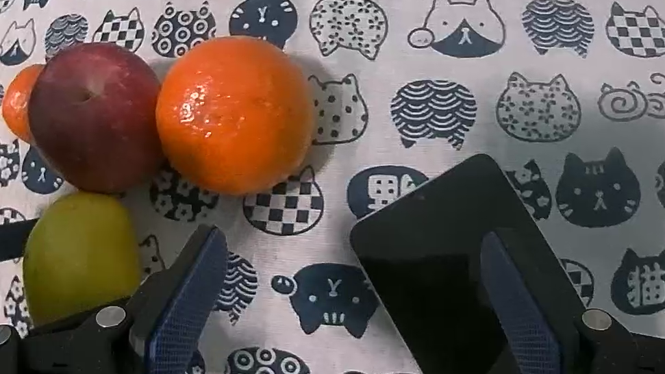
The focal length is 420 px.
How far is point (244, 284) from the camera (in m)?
0.179
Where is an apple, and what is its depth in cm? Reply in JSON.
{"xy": [94, 98], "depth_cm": 15.3}
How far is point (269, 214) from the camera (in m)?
0.191
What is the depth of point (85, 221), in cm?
14.9
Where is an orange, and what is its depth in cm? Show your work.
Position in the image: (234, 105)
Opposite edges: (234, 36), (234, 194)
Size in pixels = 194 - 36 = 158 px
Real size ≈ 6.3 cm
Depth = focal length * real size / size in pixels = 420 * 6.3 / 158 = 16.7 cm
